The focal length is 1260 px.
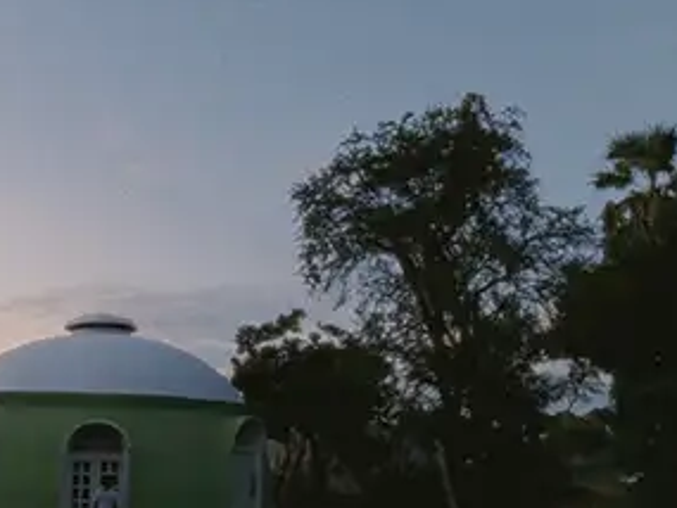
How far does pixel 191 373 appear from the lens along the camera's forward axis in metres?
21.9

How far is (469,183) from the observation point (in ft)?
86.9

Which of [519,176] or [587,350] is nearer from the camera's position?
[587,350]

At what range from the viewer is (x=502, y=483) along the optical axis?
80.5 feet

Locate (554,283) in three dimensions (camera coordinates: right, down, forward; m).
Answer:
(4.50, 0.63, 26.36)

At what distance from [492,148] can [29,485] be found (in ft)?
39.4

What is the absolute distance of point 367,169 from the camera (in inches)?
1059

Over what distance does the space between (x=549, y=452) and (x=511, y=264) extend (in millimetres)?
4017

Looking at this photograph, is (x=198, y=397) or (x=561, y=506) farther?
(x=561, y=506)

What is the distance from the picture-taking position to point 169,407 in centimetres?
2097

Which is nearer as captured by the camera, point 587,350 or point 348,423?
point 587,350

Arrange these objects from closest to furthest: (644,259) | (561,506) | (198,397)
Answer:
1. (644,259)
2. (198,397)
3. (561,506)

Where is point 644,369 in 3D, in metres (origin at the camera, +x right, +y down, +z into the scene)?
(3.15, 1.19, 13.02)

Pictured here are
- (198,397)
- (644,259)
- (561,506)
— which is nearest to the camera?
(644,259)

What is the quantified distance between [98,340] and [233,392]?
2.58 meters

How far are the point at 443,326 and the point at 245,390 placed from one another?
187 inches

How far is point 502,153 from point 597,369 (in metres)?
13.1

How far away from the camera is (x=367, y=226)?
26971 mm

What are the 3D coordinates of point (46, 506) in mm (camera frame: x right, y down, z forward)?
(-4758, 4122, 20208)

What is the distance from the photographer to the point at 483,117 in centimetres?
2681

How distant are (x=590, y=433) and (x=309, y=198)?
308 inches

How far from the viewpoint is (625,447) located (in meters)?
13.1

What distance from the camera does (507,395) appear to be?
2539cm
